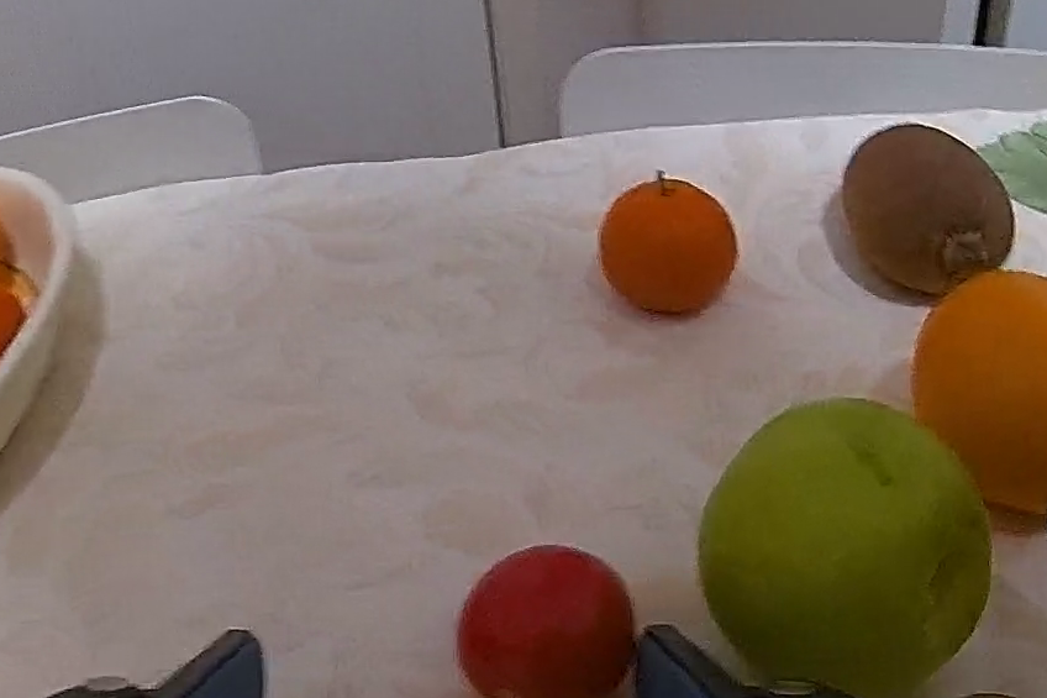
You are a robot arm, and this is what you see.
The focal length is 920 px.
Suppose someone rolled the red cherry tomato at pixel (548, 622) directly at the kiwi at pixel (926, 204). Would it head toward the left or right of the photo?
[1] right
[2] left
1
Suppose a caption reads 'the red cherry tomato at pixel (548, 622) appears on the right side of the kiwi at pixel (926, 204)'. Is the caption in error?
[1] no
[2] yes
2
